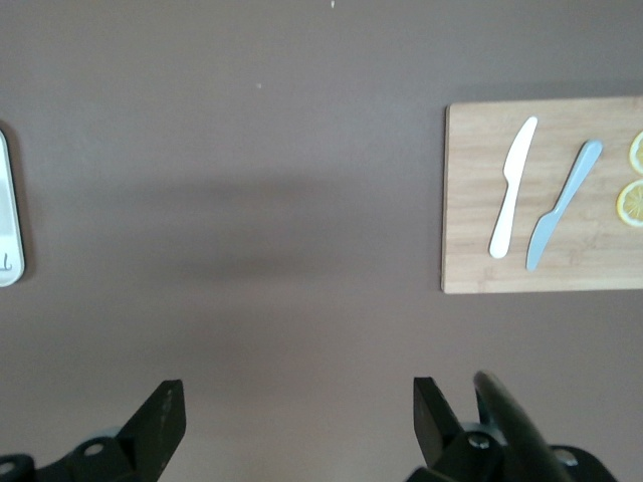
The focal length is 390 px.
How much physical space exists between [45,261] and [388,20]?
544mm

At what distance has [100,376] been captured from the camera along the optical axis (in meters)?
0.56

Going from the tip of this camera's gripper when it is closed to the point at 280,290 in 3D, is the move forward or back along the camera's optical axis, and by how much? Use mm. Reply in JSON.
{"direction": "forward", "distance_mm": 364}

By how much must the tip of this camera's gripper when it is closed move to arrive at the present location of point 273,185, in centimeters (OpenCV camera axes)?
(-5.3, -13.3, 33.4)

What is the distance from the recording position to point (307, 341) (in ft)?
1.78

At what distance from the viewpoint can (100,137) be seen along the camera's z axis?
19.27 inches

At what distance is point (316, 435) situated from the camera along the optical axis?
0.57 meters

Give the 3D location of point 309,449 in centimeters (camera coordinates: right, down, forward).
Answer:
(-2.1, 30.9, 57.8)

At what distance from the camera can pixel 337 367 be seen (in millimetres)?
549

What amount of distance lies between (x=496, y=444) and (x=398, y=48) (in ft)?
1.51

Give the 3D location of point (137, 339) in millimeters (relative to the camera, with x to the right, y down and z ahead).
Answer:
(-264, 138, 547)

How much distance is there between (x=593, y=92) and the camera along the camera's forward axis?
466 mm

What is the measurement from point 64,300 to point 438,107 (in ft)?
1.84

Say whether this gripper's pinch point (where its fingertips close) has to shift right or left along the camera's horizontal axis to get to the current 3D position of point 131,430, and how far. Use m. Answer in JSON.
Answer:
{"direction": "left", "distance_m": 0.047}

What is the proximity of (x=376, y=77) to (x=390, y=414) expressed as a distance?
1.510 ft

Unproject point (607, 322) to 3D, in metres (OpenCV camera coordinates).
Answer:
(0.388, 0.110, 0.527)

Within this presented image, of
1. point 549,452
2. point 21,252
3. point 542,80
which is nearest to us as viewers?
point 549,452

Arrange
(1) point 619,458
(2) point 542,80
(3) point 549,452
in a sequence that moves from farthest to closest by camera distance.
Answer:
(1) point 619,458
(2) point 542,80
(3) point 549,452

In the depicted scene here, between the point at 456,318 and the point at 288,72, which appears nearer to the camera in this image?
the point at 288,72

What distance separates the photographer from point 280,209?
50.5 centimetres

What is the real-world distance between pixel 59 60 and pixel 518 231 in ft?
1.99

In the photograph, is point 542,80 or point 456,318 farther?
point 456,318

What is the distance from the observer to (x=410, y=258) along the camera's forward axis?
1.688ft

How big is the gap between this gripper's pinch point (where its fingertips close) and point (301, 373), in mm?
409

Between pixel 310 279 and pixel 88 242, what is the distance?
303mm

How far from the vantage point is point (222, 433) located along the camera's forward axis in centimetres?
57.6

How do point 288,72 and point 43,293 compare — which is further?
point 43,293
